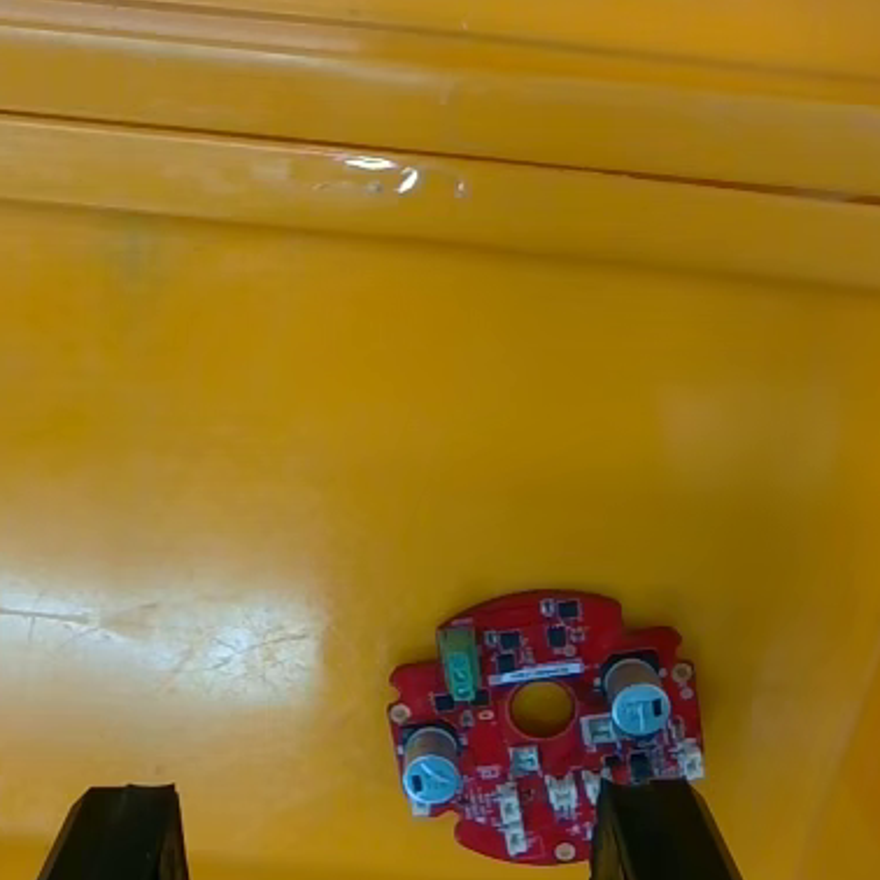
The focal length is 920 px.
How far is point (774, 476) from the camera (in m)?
0.251
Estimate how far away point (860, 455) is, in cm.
24.8
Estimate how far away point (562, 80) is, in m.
0.156
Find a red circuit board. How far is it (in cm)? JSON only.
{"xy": [511, 792], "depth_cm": 27.5}
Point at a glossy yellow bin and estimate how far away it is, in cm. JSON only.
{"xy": [264, 187], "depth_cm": 16.3}
